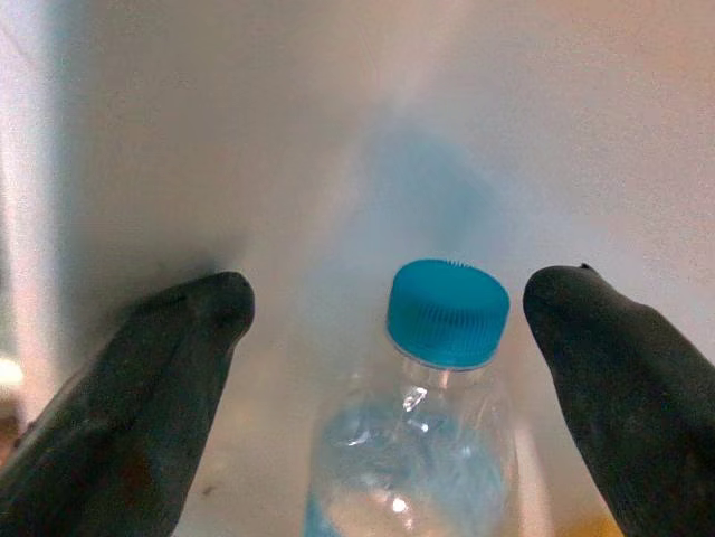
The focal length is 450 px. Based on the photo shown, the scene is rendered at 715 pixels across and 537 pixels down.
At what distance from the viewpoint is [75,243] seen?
0.231 feet

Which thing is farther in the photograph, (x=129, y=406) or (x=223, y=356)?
(x=223, y=356)

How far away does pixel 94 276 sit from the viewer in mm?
72

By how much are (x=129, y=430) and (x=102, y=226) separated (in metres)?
0.033

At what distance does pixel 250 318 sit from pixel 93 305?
28 millimetres

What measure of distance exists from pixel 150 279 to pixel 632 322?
79 millimetres

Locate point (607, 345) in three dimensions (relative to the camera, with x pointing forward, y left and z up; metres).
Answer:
(0.075, -0.042, -0.014)

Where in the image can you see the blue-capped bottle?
(431,436)

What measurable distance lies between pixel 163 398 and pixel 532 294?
69mm

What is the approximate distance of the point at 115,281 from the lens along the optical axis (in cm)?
7.4

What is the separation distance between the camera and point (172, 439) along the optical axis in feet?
0.215

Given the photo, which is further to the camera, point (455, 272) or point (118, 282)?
point (455, 272)

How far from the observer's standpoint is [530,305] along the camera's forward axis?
0.305 ft

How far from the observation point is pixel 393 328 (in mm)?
105

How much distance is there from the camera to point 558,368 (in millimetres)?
92

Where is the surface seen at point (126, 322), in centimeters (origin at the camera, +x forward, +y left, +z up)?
(7.3, 3.7, -1.0)

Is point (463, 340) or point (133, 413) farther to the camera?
point (463, 340)

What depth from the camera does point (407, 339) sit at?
0.098 m
